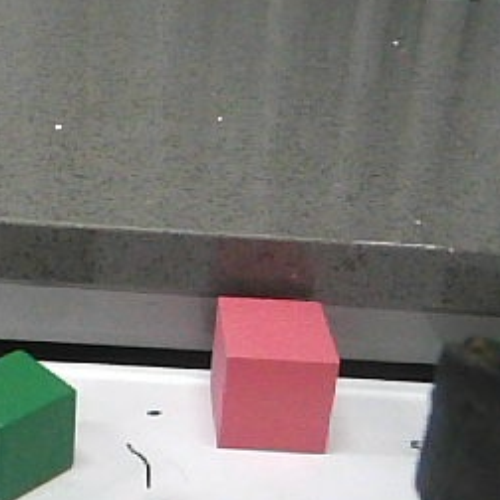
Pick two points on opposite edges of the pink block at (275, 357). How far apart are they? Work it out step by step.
Real span ≈ 8.3 cm
Edges: (270, 450), (279, 299)
Apparent span = √((279 - 270)² + (450 - 299)²) = 151 px
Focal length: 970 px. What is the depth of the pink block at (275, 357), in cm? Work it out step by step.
Distance from the camera = focal length · real span / apparent span = 970 · 8.3 / 151 = 53.3 cm
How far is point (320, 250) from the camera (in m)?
0.564
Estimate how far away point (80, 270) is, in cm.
57.7
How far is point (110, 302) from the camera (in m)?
0.587
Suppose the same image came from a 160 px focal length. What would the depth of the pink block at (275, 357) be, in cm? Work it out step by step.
Distance from the camera = focal length · real span / apparent span = 160 · 8.3 / 151 = 8.8 cm
